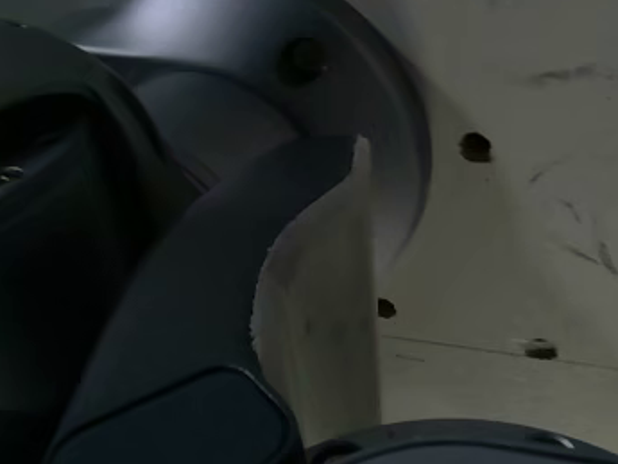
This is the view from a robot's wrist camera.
Question: How much more distant than point (x=162, y=344) is point (x=613, y=421) in inches? Answer in a sentence.
Answer: Point (x=613, y=421) is farther by 5.4 inches.

Question: At what distance from the camera does point (x=500, y=219) appear in inches? Tell me briefly.
Answer: Roughly 7.6 inches.

Question: For this image, determine the depth of point (x=343, y=68). In inches, please. Answer in a sentence.
Answer: It's about 6.8 inches away.

Question: Please compute the straight-line distance between point (x=491, y=128) and point (x=613, y=421). In inches, please. Answer in a sentence.
Answer: It's about 4.2 inches.

Question: If you stretched a string from point (x=439, y=68) straight to point (x=162, y=344), how long would it be in inches? Tell me briefly.
Answer: Looks like 4.8 inches.

Question: How far does the camera sit from point (x=439, y=68) in inches? Tell me briefly.
Answer: 6.9 inches.

